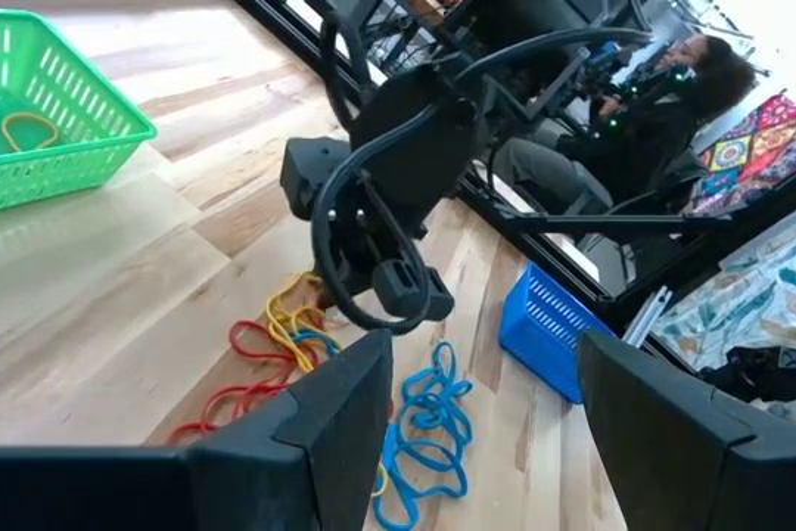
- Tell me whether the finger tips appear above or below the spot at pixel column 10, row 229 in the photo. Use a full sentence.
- The finger tips appear below the spot at pixel column 10, row 229 in the photo.
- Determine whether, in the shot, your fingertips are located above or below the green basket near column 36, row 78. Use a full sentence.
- In the shot, the fingertips are below the green basket near column 36, row 78.
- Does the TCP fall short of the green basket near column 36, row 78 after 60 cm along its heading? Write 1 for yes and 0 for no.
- 0
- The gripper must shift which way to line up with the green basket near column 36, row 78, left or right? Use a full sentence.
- The green basket near column 36, row 78 is positioned to the gripper's left.
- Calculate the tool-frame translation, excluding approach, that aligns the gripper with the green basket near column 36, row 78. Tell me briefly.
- Move 29.2 cm to the left and 6.7 cm up.
